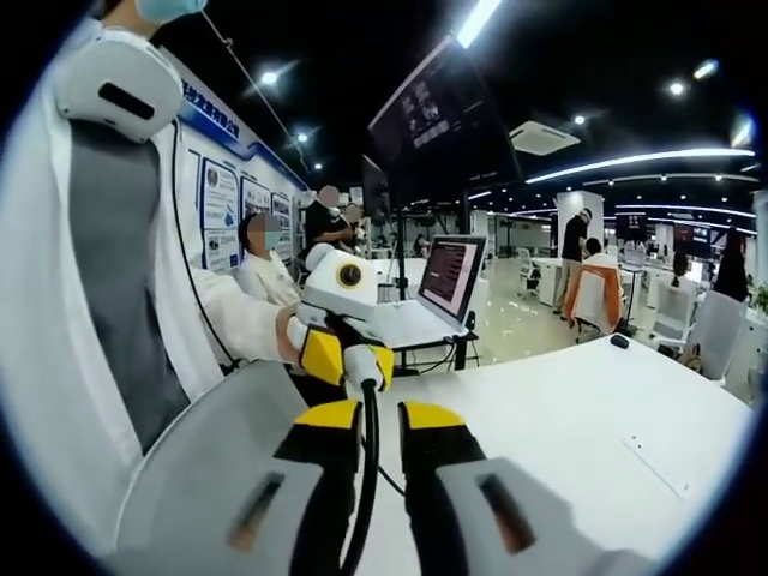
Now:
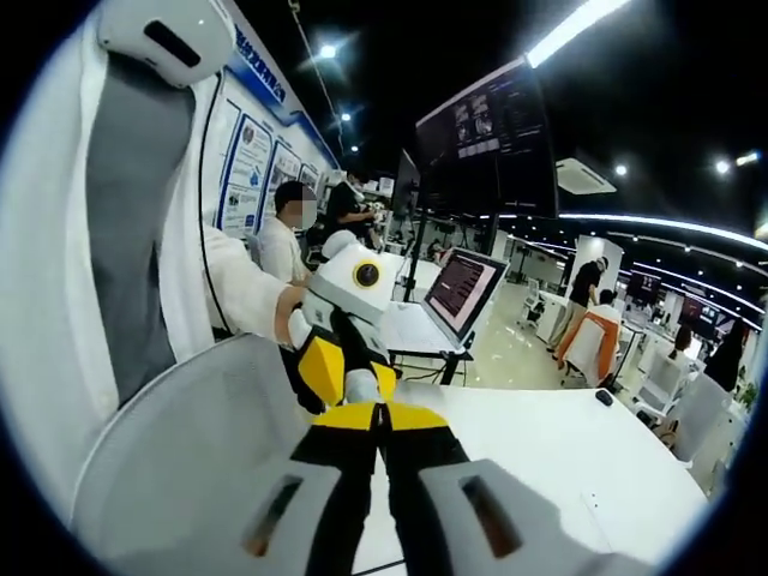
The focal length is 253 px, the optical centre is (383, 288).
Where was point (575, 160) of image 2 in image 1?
[533, 122]
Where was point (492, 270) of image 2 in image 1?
[474, 247]
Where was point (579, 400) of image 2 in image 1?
[596, 350]
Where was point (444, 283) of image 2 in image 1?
[433, 272]
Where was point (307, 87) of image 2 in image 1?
[259, 116]
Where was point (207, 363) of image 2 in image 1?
[220, 396]
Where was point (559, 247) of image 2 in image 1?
[540, 211]
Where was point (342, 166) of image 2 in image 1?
[310, 186]
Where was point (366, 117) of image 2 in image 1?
[323, 136]
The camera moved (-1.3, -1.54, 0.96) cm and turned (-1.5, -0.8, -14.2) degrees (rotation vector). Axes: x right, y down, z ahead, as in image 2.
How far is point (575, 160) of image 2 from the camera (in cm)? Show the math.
In image 1: (533, 122)
Lens distortion: too large to triangulate
Depth by eye ≈ 193.9 cm
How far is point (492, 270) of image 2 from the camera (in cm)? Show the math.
In image 1: (474, 247)
Lens distortion: too large to triangulate
Depth by eye ≈ 59.7 cm
